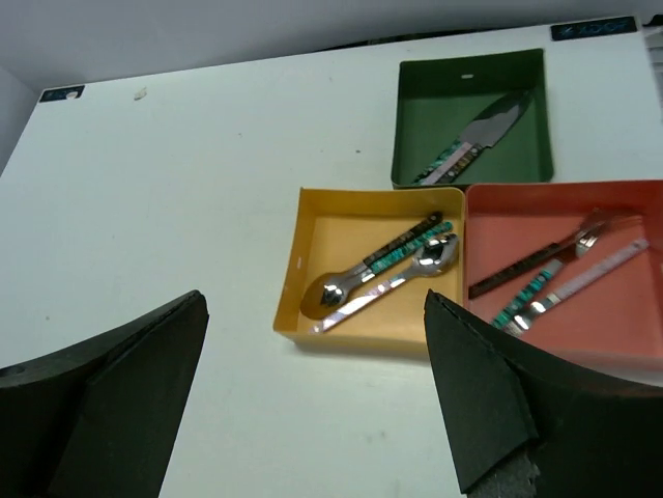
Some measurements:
Let me know the depth of the yellow tray @ (332, 233).
=> 546 millimeters
Determine whether the red tray @ (508, 223) is located at a distance greater than 230 millimeters from the camera. True or false?
=> true
depth of the green tray @ (414, 114)
=> 594 millimeters
